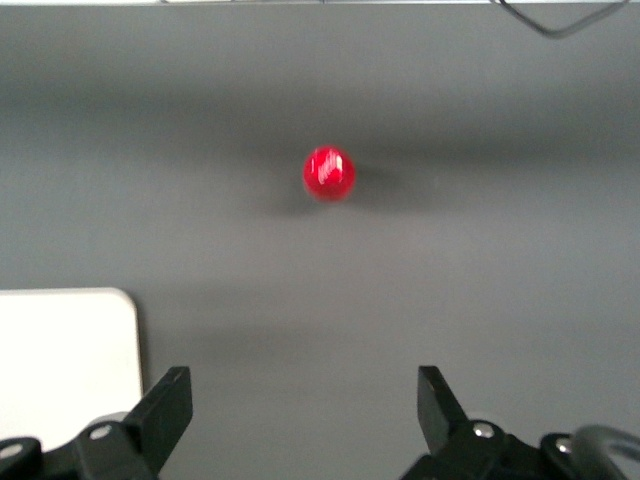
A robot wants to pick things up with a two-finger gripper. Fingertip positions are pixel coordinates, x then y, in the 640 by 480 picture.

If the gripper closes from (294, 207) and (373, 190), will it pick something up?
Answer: No

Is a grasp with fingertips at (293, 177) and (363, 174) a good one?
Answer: Yes

